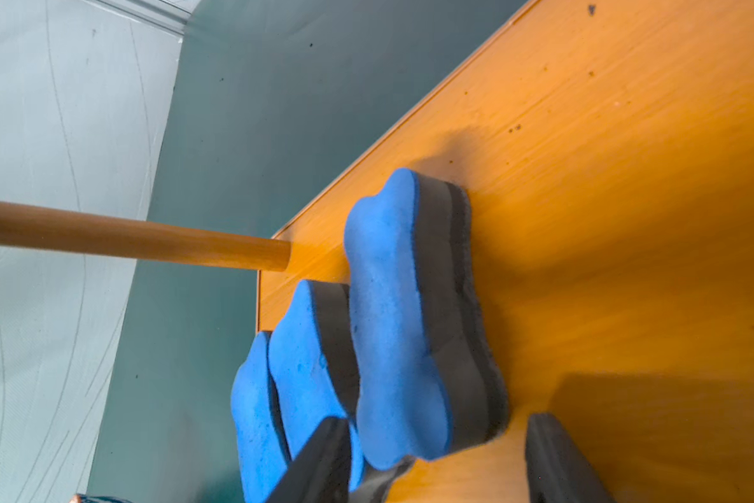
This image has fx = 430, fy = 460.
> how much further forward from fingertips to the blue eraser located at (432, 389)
11 mm
